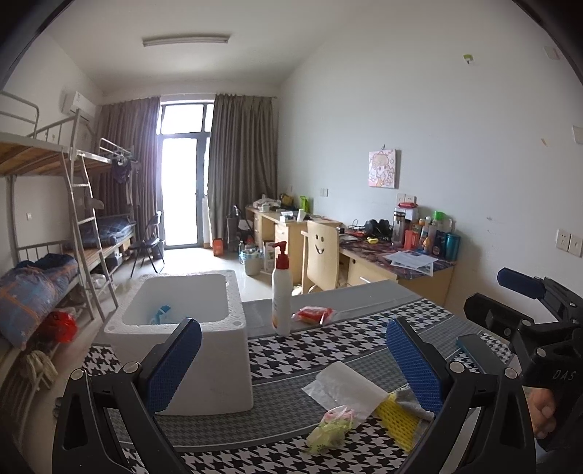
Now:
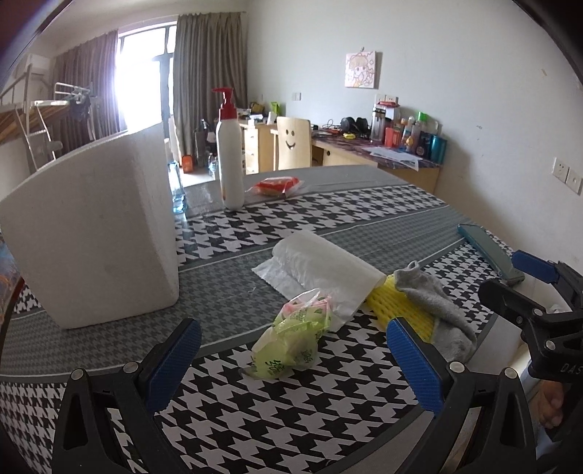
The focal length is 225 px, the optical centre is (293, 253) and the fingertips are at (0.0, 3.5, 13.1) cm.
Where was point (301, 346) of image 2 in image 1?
[335, 437]
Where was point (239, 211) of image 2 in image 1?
[287, 338]
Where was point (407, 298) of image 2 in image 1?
[401, 408]
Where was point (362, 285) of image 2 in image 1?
[373, 401]
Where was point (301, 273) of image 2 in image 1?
[335, 393]
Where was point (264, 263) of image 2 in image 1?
[309, 384]
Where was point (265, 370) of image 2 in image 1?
[315, 449]
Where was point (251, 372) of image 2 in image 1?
[306, 450]
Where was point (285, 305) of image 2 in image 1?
[325, 413]
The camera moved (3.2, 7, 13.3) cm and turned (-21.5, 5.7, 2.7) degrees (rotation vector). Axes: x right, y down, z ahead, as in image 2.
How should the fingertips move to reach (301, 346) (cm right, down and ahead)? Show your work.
Match in image 1: (335, 437)
Lens distortion: too large to triangulate
Depth ~ 13.3 cm
Right of the camera ~ 0.5 cm
Down from the camera ~ 5.8 cm
From the fingertips = (right, down, depth) - fingertips = (0.5, 5.8, 13.3) - (0.0, 3.5, 13.1) = (0.5, 2.3, 0.2) cm
Between the fingers? no
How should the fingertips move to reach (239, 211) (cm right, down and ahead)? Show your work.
Match in image 1: (287, 338)
Lens distortion: too large to triangulate
Depth ~ 35.1 cm
Right of the camera ~ -8.6 cm
Down from the camera ~ -6.8 cm
From the fingertips = (right, down, depth) - fingertips = (-8.6, -6.8, 35.1) - (0.0, 3.5, 13.1) = (-8.6, -10.3, 22.0) cm
Between the fingers? no
